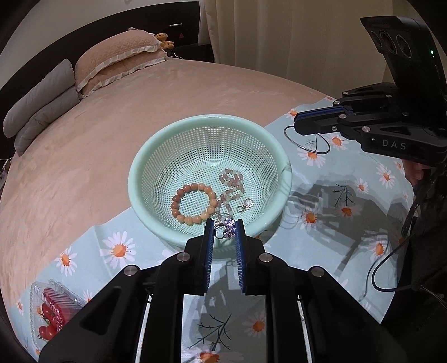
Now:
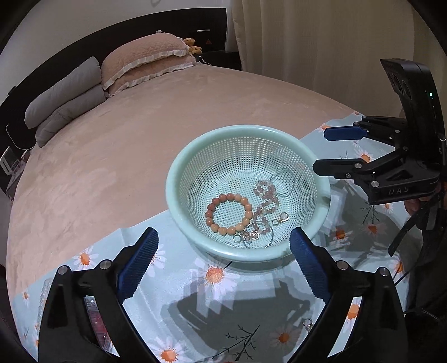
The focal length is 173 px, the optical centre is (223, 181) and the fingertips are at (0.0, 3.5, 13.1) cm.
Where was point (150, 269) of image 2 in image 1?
[122, 262]
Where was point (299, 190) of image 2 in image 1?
[263, 176]
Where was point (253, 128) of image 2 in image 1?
[215, 117]
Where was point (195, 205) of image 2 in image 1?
[160, 197]
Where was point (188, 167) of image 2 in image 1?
[150, 161]
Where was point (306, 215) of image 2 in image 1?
[269, 201]
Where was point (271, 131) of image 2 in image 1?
[233, 119]
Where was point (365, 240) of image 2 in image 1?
[339, 222]
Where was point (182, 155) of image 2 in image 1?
[143, 149]
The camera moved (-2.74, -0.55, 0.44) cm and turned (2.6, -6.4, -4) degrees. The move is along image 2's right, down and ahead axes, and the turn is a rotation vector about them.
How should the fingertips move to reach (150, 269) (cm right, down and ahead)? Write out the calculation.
Same point in image 1: (122, 262)
Lens distortion: too large to triangulate
Depth ~ 19.9 cm
Right of the camera ~ -10.0 cm
Down from the camera ~ 12.0 cm
Offset = (right, down, depth) - fingertips = (-10.0, 12.0, 19.9) - (0.0, 3.5, 13.1) = (-10.0, 8.5, 6.8) cm
Is that point where the fingertips would close? no
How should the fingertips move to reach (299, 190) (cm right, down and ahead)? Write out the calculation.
Same point in image 1: (263, 176)
Lens distortion: too large to triangulate
Depth ~ 25.1 cm
Right of the camera ~ 11.9 cm
Down from the camera ~ 1.3 cm
Offset = (right, down, depth) - fingertips = (11.9, 1.3, 25.1) - (0.0, 3.5, 13.1) = (11.9, -2.2, 12.0) cm
Is that point where the fingertips would close? no
